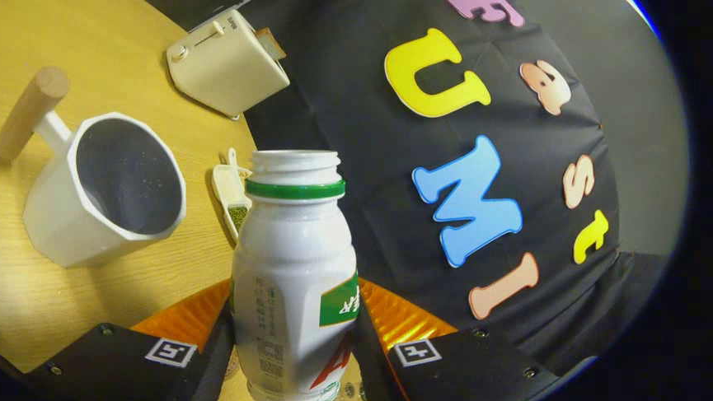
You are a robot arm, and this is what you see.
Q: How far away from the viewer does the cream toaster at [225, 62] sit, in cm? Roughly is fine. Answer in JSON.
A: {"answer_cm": 31}
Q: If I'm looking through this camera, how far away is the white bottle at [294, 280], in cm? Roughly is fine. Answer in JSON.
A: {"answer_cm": 9}
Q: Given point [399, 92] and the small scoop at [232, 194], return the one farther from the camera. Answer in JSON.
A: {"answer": "point [399, 92]"}
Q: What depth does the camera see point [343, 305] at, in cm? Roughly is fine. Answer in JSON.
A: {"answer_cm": 10}
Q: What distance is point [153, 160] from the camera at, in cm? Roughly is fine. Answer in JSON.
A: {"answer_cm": 12}
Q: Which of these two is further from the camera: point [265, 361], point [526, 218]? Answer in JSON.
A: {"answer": "point [526, 218]"}
